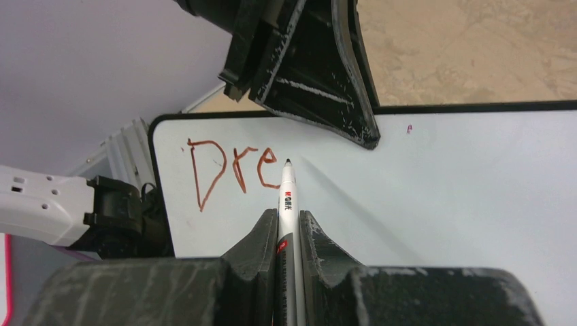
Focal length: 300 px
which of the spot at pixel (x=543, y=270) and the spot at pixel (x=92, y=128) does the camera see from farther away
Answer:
the spot at pixel (x=92, y=128)
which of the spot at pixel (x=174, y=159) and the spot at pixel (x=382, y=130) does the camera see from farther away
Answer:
the spot at pixel (x=174, y=159)
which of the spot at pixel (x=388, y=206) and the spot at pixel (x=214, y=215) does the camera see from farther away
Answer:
the spot at pixel (x=214, y=215)
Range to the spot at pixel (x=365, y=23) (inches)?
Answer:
22.4 in
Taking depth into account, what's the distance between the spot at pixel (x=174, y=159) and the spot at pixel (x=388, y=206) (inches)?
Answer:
6.8 in
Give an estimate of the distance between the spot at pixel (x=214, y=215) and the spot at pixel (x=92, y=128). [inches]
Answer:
18.5 in
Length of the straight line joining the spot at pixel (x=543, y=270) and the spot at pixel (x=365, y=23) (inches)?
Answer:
20.4 in
